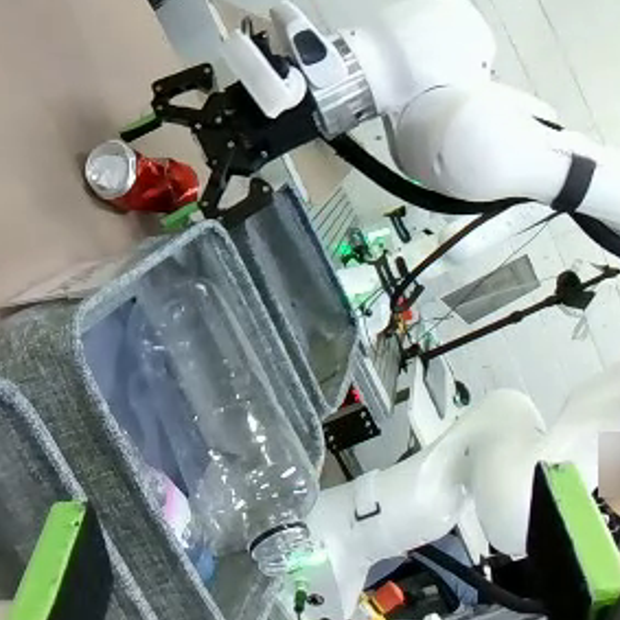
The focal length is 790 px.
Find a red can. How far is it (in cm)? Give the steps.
Position in the image: (136, 182)
Opposite edges: (131, 209), (149, 157)
Apparent size = √((149 - 131)² + (209 - 157)²) = 55 px
Physical size ≈ 4.8 cm
Distance from the camera = focal length · physical size / apparent size = 790 · 4.8 / 55 = 68.9 cm
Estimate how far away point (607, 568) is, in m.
0.096
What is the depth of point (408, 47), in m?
0.620
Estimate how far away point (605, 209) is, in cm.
60.6
